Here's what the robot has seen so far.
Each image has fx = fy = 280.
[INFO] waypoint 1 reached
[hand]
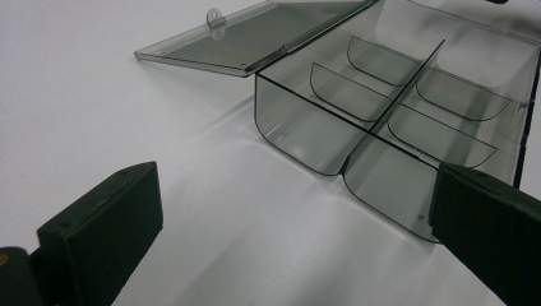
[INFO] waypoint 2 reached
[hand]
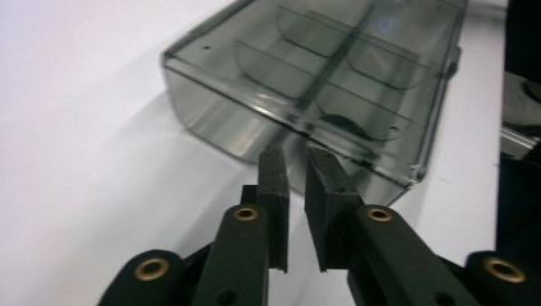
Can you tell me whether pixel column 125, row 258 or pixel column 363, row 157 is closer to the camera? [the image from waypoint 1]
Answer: It looks like pixel column 125, row 258 is nearer.
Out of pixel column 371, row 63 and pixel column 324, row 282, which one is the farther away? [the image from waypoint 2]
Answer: Pixel column 371, row 63 is deeper.
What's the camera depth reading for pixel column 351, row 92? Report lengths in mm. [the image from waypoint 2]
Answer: Approximately 203 mm.
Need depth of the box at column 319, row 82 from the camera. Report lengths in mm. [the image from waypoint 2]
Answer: Close to 177 mm.
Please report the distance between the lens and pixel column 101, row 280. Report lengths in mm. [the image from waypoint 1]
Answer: Close to 63 mm.
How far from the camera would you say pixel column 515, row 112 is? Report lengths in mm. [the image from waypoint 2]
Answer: Approximately 1312 mm.
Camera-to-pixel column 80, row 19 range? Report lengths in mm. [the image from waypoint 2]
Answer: Its depth is about 218 mm.
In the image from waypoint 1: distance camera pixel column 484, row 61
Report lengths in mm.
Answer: 228 mm.
